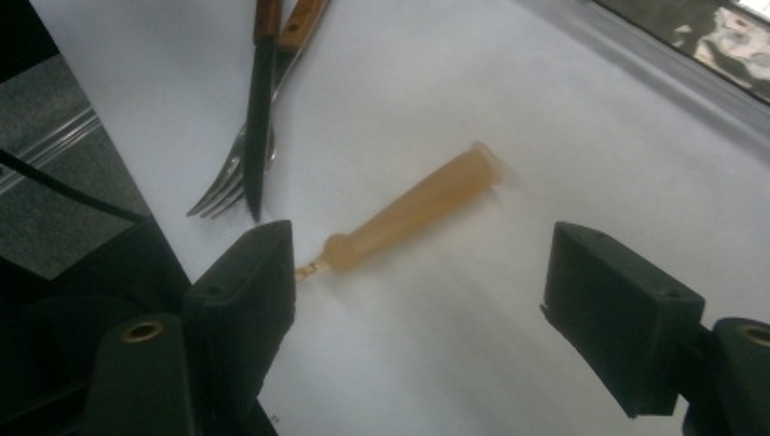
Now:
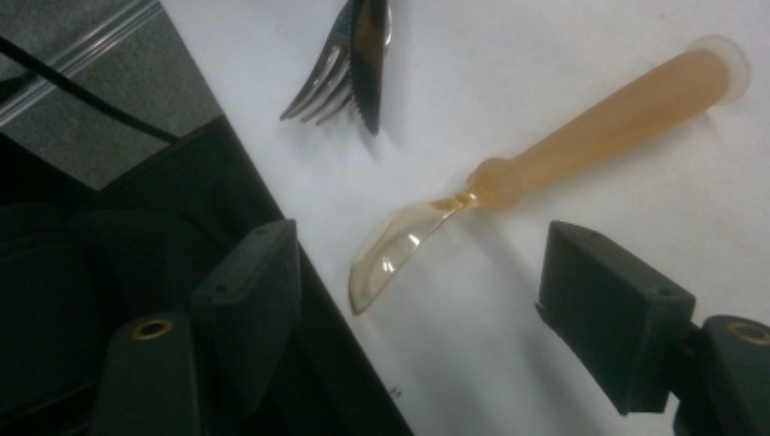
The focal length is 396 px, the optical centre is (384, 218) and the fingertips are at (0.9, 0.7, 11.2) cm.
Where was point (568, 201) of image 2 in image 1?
[400, 260]
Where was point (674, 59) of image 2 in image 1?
[460, 155]
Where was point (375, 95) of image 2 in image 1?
[258, 194]
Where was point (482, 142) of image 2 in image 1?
[339, 221]
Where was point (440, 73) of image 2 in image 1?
[311, 173]
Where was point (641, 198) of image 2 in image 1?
[451, 254]
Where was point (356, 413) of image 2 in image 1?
out of view
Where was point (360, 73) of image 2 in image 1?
[249, 179]
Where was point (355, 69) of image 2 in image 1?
[246, 176]
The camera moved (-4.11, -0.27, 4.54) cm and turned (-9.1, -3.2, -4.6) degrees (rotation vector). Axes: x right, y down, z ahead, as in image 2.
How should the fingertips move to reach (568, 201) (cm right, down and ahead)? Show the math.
Same point in image 1: (400, 260)
Lens distortion: small
With the camera's turn undone = (400, 260) rotated by (9.1, 3.2, 4.6) degrees = (421, 199)
Parallax in x = 421 − 568 = -147 px
Pixels from centre = 421 − 384 = 37 px
Depth = (focal length × move right − pixels from centre × move ahead) ÷ parallax = (396 × (-4.11) − 37 × 4.54) ÷ (-147) = (-1627.56 − 167.98) ÷ (-147) = -1795.54 ÷ (-147) = 12.2 cm
Right of the camera = (x − centre x) × depth ÷ focal length = (568 − 384) × 12.2 ÷ 396 = 5.7 cm
Down from the camera = (y − centre y) × depth ÷ focal length = (201 − 218) × 12.2 ÷ 396 = -0.5 cm
Offset = (right, down, depth) − fingertips = (5.7, -0.5, 12.2) − (0.9, 0.7, 11.2) = (4.8, -1.2, 1.0) cm
Is that point where the fingertips would close? maybe
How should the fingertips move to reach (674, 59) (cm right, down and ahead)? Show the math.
Same point in image 1: (460, 155)
Lens distortion: small
With the camera's turn undone = (460, 155) rotated by (9.1, 3.2, 4.6) degrees = (494, 95)
Parallax in x = 494 − 674 = -180 px
Pixels from centre = 494 − 384 = 110 px
Depth = (focal length × move right − pixels from centre × move ahead) ÷ parallax = (396 × (-4.11) − 110 × 4.54) ÷ (-180) = (-1627.56 − 499.4) ÷ (-180) = -2126.96 ÷ (-180) = 11.8 cm
Right of the camera = (x − centre x) × depth ÷ focal length = (674 − 384) × 11.8 ÷ 396 = 8.6 cm
Down from the camera = (y − centre y) × depth ÷ focal length = (59 − 218) × 11.8 ÷ 396 = -4.7 cm
Offset = (right, down, depth) − fingertips = (8.6, -4.7, 11.8) − (0.9, 0.7, 11.2) = (7.7, -5.4, 0.6) cm
Is that point where the fingertips would close? no
